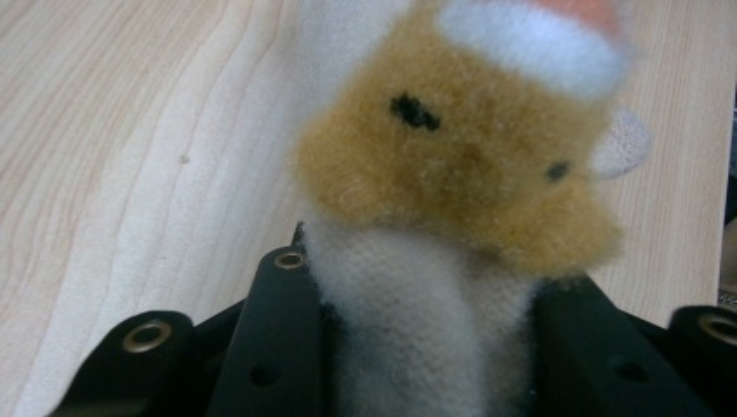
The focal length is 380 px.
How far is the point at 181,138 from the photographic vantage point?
158 millimetres

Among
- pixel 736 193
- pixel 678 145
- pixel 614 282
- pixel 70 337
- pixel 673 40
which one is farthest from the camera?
pixel 736 193

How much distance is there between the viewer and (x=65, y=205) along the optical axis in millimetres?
144

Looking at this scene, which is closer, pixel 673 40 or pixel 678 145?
pixel 678 145

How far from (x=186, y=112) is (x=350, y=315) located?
13.3 cm

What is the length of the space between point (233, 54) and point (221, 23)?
19mm

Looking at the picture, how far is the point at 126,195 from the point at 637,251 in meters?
0.22

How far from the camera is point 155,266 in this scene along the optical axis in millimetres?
141

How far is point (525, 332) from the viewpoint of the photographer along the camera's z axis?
69mm

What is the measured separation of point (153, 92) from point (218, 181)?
0.05 metres

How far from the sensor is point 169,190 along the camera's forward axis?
0.494 ft

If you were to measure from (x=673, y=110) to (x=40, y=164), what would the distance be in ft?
0.95

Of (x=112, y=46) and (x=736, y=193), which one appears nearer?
(x=112, y=46)

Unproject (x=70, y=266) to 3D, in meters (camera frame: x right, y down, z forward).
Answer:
(-0.110, 0.022, 0.138)

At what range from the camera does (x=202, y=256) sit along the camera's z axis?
0.14 m

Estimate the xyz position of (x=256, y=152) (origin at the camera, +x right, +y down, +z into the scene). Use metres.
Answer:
(-0.047, -0.024, 0.159)

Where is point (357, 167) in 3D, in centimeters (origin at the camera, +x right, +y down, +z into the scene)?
(-0.2, -0.7, 6.6)

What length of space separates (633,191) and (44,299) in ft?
0.80

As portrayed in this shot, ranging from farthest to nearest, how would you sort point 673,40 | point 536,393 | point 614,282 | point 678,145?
point 673,40, point 678,145, point 614,282, point 536,393

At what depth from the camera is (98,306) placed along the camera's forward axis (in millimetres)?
135

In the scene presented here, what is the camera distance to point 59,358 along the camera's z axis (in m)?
0.13

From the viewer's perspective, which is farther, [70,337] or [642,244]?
[642,244]

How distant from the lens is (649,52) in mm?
199
